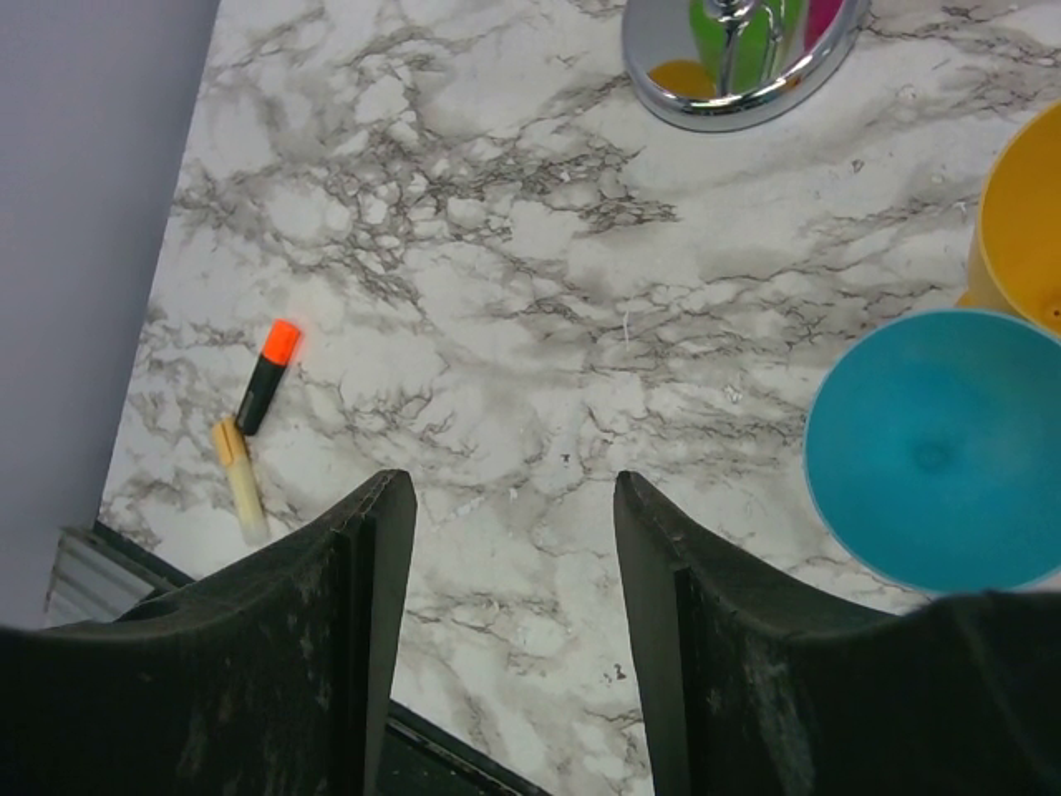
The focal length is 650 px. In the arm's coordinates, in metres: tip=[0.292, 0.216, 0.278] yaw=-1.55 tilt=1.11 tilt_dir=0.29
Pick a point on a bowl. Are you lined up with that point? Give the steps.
Bowl: at (934, 440)
Going straight down, the gripper lands at: (742, 502)
Gap right in the picture ≈ 0.099 m
Gap up in the picture ≈ 0.029 m
Picture right, in the arm's axes = (cos(yaw), sin(yaw)) = (cos(-1.55), sin(-1.55)) = (0.021, -1.000)
Picture up, in the arm's axes = (-sin(yaw), cos(yaw)) = (1.000, 0.021)
Move = gap right × picture right + gap up × picture up = 0.099 × (0.021, -1.000) + 0.029 × (1.000, 0.021) = (0.031, -0.098) m
New position = tip + move = (0.292, 0.216) + (0.031, -0.098) = (0.323, 0.118) m
Distance to move = √(0.031² + (-0.098)²) = 0.103 m
Lined up (within 0.02 m)? 0.103 ≥ 0.02, so no
